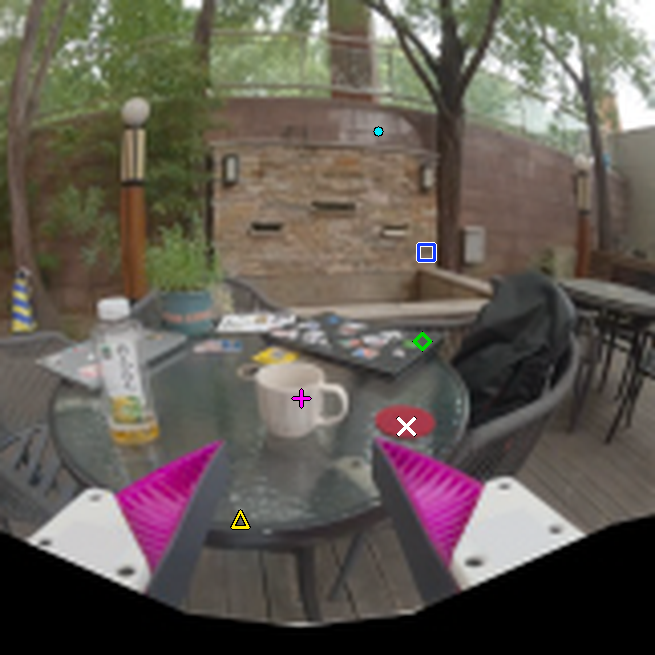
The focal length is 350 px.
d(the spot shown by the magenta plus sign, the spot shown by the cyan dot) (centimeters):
390
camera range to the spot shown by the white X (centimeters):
49
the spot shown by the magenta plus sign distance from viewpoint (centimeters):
43
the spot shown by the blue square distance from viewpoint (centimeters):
419
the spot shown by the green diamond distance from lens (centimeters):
78
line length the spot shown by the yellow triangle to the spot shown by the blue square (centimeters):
425
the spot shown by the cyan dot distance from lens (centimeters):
353
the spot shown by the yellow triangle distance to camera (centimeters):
31
